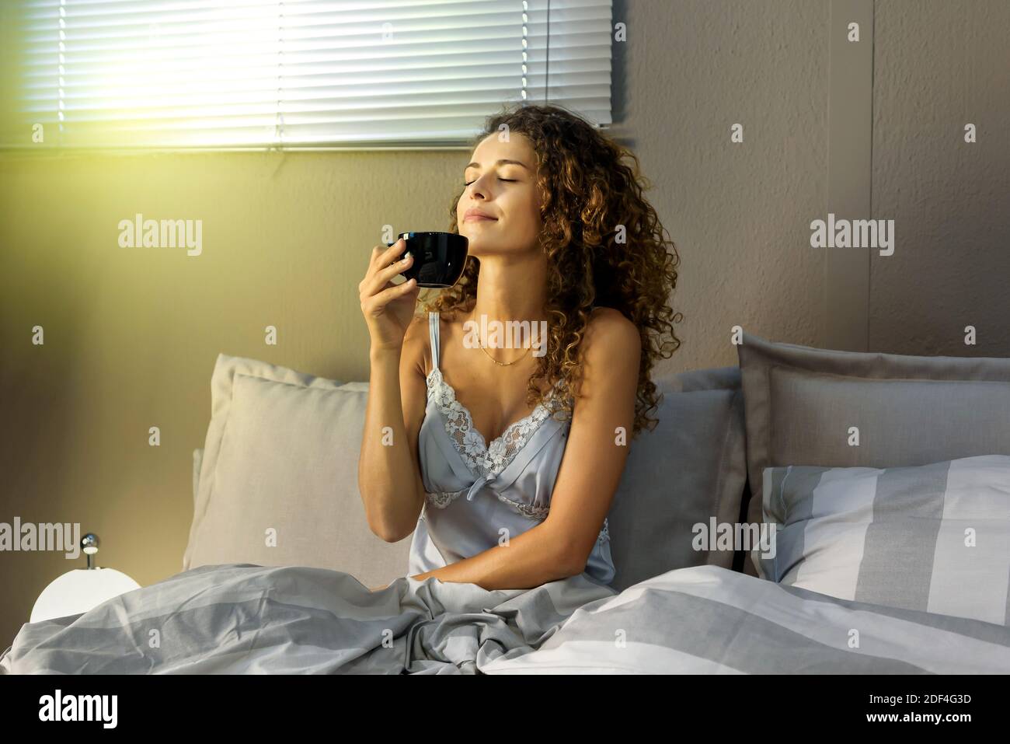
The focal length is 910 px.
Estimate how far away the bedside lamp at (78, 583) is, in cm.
175.2
